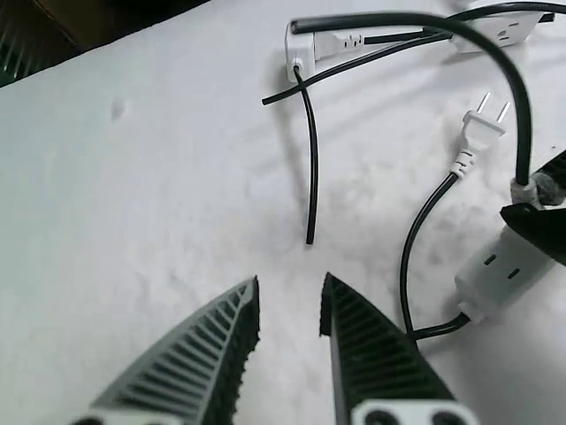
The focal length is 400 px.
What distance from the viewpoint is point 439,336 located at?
17.9 centimetres

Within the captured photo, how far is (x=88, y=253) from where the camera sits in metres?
0.248

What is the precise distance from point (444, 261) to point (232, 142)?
5.62 inches

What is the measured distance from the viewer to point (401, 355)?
9.4cm

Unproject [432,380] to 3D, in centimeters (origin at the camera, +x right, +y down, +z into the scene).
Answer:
(3.4, 3.7, 8.6)

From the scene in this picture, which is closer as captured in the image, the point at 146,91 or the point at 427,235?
the point at 427,235

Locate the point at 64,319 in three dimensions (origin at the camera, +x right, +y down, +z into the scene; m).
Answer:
(-0.120, 0.064, 0.232)

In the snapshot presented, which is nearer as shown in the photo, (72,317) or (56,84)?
(72,317)

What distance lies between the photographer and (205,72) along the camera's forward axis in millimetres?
291

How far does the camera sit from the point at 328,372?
0.183 metres

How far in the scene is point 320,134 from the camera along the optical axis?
242mm

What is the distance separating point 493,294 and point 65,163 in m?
0.277

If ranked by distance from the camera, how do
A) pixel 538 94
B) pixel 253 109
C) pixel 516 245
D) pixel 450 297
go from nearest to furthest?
pixel 516 245 → pixel 450 297 → pixel 538 94 → pixel 253 109

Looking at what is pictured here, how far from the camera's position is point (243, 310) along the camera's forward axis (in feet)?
0.381

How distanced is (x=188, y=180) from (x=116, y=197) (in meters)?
0.051

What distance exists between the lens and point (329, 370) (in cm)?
18.4

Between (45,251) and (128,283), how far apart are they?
0.070m

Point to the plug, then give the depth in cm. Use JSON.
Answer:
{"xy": [482, 124], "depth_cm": 21.9}
